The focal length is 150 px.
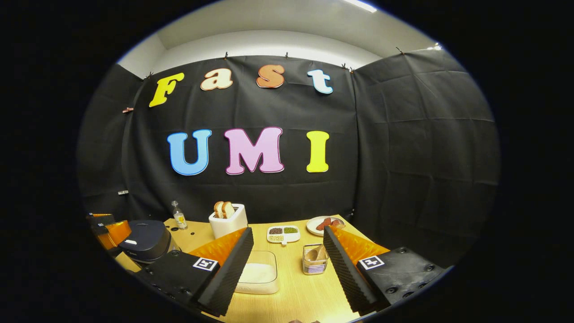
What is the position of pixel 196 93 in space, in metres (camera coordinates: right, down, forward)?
(-0.634, -0.570, 0.733)

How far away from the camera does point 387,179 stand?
0.822m

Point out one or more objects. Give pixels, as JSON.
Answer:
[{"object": "rice cooker", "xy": [145, 237]}, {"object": "wire chopstick holder", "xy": [316, 264]}]

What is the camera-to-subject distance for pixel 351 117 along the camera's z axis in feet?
3.410

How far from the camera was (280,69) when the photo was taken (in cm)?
87.4

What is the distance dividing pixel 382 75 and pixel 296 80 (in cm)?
73.0

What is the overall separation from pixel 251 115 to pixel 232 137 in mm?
198

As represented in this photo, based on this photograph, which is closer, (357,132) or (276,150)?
(276,150)

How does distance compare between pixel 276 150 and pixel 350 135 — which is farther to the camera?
pixel 350 135

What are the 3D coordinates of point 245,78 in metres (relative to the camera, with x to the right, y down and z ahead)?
(-0.294, -0.696, 0.814)

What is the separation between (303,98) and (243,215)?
0.929 meters

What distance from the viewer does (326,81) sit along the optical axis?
977mm

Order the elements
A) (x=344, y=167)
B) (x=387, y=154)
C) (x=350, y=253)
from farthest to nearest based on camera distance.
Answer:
(x=344, y=167) > (x=387, y=154) > (x=350, y=253)

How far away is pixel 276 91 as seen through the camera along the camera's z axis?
2.892ft

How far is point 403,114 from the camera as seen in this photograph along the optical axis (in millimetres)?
682

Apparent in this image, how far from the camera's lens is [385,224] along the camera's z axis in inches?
30.50

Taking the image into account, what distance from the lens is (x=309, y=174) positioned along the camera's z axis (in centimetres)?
95.3

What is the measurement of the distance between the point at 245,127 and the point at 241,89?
32.5 cm
